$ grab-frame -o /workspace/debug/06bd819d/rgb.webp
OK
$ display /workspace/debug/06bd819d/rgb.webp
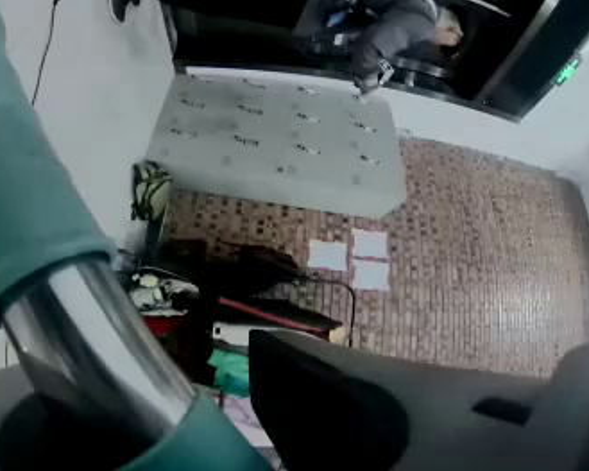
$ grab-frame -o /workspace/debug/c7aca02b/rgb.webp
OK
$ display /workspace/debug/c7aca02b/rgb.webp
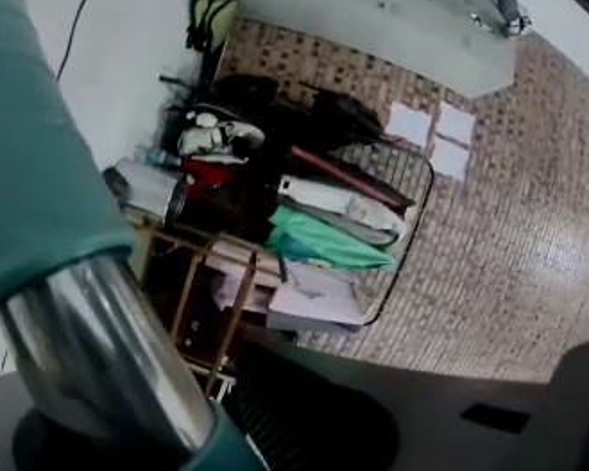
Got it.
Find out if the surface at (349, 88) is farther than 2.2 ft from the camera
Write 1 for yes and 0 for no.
1
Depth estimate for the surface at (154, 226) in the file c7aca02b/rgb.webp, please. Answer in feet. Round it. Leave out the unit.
3
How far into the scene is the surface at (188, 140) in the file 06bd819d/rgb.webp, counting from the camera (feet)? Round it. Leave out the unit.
5
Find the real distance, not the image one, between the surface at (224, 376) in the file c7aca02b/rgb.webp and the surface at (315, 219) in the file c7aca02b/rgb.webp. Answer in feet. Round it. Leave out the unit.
3
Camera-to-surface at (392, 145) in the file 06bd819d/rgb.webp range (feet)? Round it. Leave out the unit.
7
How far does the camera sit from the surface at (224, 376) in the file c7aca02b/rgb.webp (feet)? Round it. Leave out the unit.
4
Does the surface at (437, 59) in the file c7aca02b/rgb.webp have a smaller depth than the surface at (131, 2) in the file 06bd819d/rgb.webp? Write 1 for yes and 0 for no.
0
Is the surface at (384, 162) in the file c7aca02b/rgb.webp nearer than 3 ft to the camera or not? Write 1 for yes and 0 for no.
0
